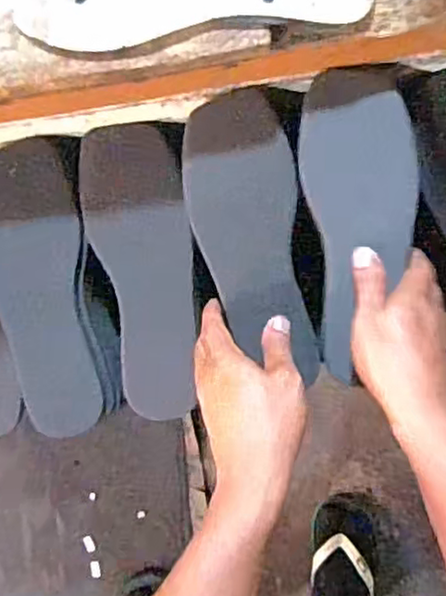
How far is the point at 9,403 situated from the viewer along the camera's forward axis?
1108mm

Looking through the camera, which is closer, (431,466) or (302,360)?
(431,466)

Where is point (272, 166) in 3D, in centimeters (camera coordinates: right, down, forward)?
(4.1, -10.8, 50.8)

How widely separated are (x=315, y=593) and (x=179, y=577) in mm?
730

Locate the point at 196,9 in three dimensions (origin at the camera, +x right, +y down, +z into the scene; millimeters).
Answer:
(-18, -202, 430)

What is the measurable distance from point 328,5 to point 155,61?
0.425 feet

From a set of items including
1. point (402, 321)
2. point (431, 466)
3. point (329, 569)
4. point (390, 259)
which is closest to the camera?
point (431, 466)

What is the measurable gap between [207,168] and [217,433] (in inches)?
8.24

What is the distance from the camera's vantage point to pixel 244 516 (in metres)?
0.41

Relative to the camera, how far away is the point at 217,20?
0.43m

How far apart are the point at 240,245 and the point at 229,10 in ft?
0.59

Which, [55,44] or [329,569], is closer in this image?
[55,44]

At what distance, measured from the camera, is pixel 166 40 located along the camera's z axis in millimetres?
434

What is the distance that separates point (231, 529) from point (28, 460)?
2.618ft

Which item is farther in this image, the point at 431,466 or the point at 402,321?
the point at 402,321

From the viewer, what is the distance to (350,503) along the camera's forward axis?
3.633 ft

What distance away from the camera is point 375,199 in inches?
19.36

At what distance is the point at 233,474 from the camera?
1.408 feet

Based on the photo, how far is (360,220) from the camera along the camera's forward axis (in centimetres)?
49.6

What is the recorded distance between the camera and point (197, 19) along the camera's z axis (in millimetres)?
430

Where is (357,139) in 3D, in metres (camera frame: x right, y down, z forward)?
(0.108, -0.127, 0.489)

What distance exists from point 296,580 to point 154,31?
929 millimetres

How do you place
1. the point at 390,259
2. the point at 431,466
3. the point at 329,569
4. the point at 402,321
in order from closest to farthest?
the point at 431,466
the point at 402,321
the point at 390,259
the point at 329,569
